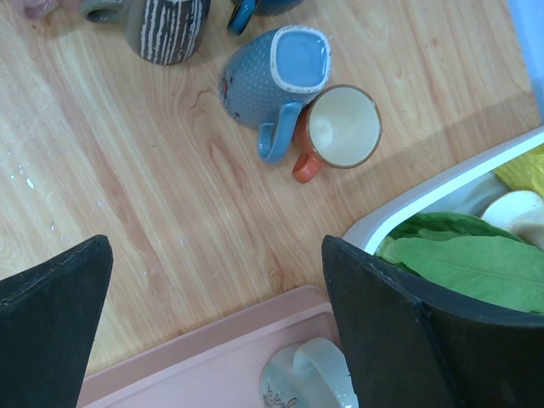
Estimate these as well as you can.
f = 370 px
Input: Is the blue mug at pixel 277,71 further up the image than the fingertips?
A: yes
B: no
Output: A
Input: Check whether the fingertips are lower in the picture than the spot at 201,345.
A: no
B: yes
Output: A
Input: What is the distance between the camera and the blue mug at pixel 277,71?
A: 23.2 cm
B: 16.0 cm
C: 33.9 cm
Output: A
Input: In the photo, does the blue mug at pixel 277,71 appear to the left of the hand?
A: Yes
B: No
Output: B
